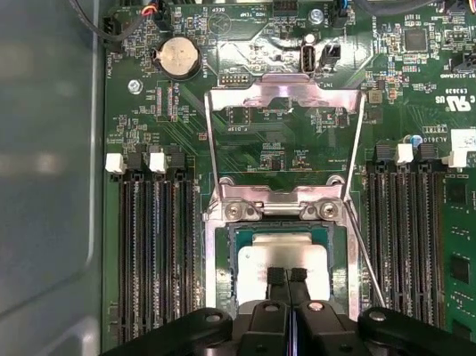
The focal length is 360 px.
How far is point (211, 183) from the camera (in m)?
0.175
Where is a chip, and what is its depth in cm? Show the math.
Location: (416, 36)
Opposite edges: (415, 28), (415, 51)
Size in pixels = 51 - 28 = 23 px
Real size ≈ 1.2 cm
Depth = focal length * real size / size in pixels = 360 * 1.2 / 23 = 18.8 cm
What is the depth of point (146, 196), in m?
0.176
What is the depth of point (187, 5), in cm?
18.6
